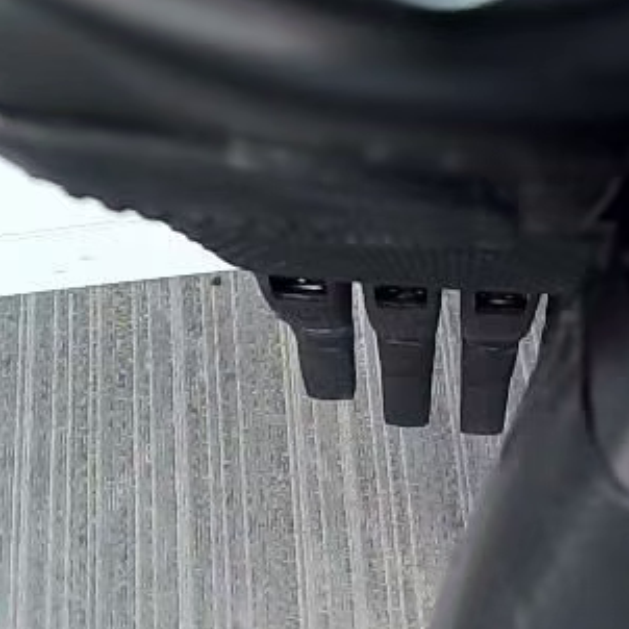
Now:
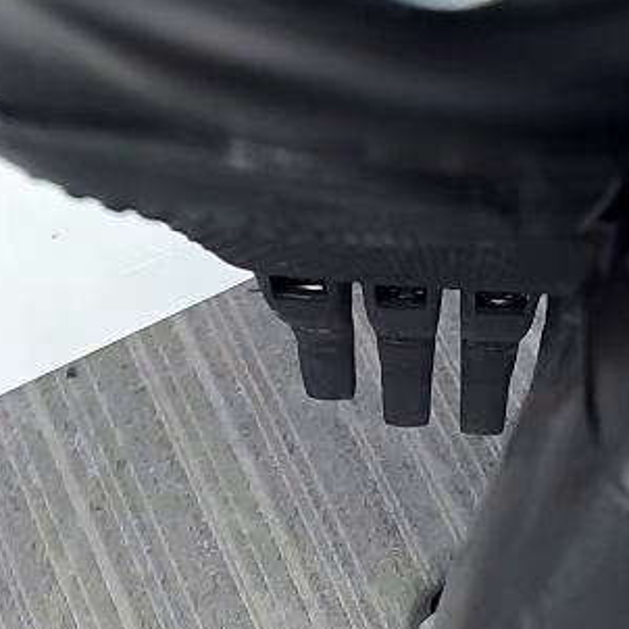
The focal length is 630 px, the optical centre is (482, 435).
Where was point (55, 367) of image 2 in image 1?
[200, 271]
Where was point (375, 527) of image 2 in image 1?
[440, 516]
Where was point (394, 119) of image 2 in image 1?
on the gripper
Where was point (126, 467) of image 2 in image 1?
[230, 381]
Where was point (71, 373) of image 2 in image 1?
[213, 281]
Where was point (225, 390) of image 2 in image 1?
hidden
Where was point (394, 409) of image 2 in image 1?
on the gripper
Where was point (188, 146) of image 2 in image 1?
on the gripper
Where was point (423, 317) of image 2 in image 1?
on the gripper
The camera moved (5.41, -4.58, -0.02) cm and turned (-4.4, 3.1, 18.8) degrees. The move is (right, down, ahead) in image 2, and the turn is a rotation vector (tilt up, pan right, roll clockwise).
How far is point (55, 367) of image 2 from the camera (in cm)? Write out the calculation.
In image 1: (200, 271)
Lens distortion: small
Corrected for the turn = (200, 271) rotated by (4.4, -3.1, -18.8) degrees = (105, 325)
Shift in x = 105 - 55 = 50 px
Pixels from centre = 105 - 482 = -377 px
Depth = (focal length * move right - pixels from centre * move ahead) / shift = (630 * 5.41 - (-377) * (-0.02)) / 50 = (3408.3 - 7.54) / 50 = 3400.76 / 50 = 68.0 cm
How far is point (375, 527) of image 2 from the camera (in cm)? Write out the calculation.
In image 1: (440, 516)
Lens distortion: small
Corrected for the turn = (440, 516) rotated by (4.4, -3.1, -18.8) degrees = (427, 483)
Shift in x = 427 - 375 = 52 px
Pixels from centre = 427 - 482 = -55 px
Depth = (focal length * move right - pixels from centre * move ahead) / shift = (630 * 5.41 - (-55) * (-0.02)) / 52 = (3408.3 - 1.1) / 52 = 3407.2 / 52 = 65.5 cm
